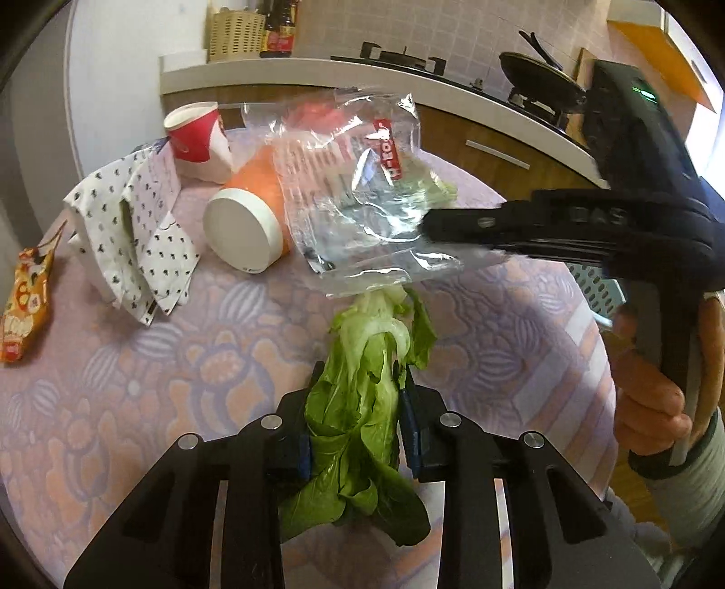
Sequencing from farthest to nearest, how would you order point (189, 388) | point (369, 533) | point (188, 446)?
point (189, 388) → point (369, 533) → point (188, 446)

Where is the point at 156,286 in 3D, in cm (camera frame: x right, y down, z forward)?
(-10.4, -0.7, 11.3)

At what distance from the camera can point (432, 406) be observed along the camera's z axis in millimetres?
88

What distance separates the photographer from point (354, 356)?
0.316 feet

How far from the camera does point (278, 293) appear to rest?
0.155m

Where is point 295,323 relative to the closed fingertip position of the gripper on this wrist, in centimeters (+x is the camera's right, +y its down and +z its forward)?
(-3.5, -2.2, 1.5)

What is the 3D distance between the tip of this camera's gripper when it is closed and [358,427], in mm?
47

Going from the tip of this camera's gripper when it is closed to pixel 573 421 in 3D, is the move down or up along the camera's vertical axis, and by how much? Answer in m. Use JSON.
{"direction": "down", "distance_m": 0.046}

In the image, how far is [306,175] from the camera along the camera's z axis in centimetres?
13.7

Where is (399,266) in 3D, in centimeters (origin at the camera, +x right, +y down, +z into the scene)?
(1.8, -1.6, 13.2)

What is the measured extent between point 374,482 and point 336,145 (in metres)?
0.167

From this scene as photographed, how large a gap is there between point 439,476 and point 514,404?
0.097 meters

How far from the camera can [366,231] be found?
0.131m

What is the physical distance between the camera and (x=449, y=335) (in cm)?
15.9

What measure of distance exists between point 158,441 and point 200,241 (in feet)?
0.436

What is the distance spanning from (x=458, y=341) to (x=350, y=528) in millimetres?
117

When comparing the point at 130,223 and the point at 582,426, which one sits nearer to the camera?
the point at 130,223

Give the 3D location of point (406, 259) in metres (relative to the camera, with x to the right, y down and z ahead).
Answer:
(0.021, -0.019, 0.133)

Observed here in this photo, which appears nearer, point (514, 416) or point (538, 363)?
point (514, 416)

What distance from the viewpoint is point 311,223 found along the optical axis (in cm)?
13.0

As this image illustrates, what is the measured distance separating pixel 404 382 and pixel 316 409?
3.4 centimetres

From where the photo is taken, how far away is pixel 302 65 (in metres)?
0.339

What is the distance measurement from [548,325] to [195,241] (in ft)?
0.885

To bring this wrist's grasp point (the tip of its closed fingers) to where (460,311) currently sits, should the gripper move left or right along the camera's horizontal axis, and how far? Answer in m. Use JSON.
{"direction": "right", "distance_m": 0.064}

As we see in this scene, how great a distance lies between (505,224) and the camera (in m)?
0.103

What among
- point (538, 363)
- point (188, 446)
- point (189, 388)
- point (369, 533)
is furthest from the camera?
point (538, 363)
